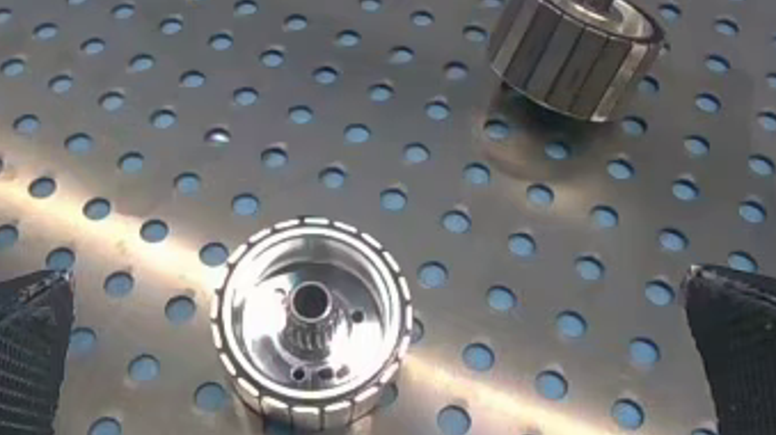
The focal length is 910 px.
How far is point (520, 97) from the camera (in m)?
0.284
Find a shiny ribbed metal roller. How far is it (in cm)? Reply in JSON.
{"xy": [571, 46], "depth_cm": 25.8}
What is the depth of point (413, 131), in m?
0.276
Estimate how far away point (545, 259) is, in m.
0.247
